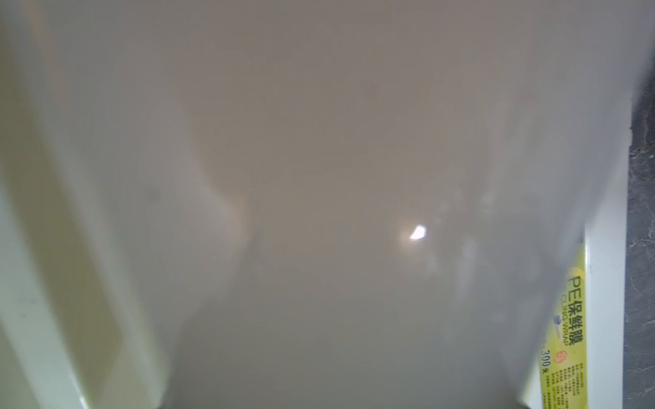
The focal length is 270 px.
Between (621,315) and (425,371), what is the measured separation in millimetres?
153

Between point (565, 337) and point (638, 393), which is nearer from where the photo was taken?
point (565, 337)

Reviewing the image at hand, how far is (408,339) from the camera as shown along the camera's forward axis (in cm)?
15.6

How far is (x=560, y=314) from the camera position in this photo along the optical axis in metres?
0.14

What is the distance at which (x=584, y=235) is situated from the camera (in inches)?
5.12

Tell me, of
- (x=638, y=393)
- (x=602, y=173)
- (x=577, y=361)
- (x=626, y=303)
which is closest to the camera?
(x=602, y=173)

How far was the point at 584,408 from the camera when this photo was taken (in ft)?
0.54

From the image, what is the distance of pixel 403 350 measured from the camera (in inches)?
5.98

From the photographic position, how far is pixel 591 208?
0.422ft

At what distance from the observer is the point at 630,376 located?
20.0 centimetres

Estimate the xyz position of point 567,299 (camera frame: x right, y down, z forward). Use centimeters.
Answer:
(12.7, 4.7, 13.9)

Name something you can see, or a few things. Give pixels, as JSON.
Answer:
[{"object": "roll", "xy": [334, 170]}]

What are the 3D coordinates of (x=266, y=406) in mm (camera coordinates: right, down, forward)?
(-18, 56, 85)

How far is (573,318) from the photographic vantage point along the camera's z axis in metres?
0.14

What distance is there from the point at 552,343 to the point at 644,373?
0.450 feet

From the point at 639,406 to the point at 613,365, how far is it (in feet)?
0.37

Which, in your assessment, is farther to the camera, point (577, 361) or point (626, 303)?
point (626, 303)

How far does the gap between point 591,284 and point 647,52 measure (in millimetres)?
120
